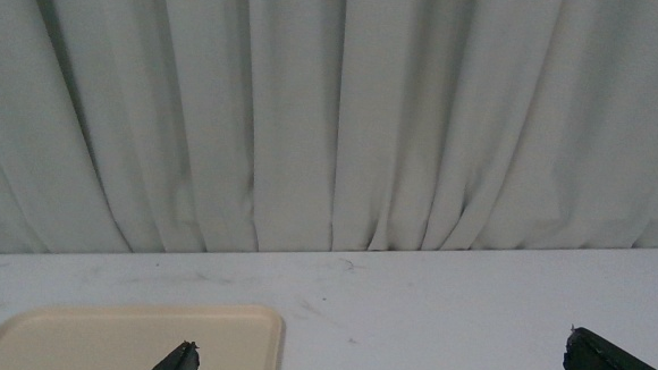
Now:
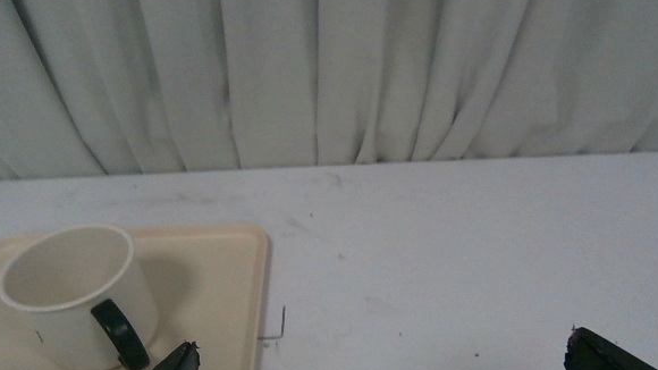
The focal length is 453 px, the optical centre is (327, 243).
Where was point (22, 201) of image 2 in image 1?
[49, 274]
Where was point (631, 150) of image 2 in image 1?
[632, 246]
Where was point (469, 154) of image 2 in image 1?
[476, 246]
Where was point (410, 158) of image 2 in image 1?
[419, 247]
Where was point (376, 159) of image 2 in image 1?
[387, 247]
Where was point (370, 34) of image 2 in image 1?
[384, 136]
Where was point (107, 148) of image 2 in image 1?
[135, 227]
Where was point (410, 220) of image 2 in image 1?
[419, 307]
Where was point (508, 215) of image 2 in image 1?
[516, 305]
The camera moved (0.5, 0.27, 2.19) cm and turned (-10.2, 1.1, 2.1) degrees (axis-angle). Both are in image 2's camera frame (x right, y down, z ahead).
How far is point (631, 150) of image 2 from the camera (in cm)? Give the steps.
In image 1: (632, 246)
Lens distortion: small
Corrected for the turn = (632, 246) rotated by (10.2, -1.1, -2.1) degrees = (623, 154)
Disparity in x = 623 - 631 = -8 px, too small to triangulate
Estimated depth ~ 59.9 cm
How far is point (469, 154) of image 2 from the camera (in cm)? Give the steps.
In image 1: (476, 246)
Lens distortion: small
Corrected for the turn = (476, 246) rotated by (10.2, -1.1, -2.1) degrees = (467, 159)
Disparity in y = 159 - 154 = 5 px, too small to triangulate
Estimated depth ~ 59.4 cm
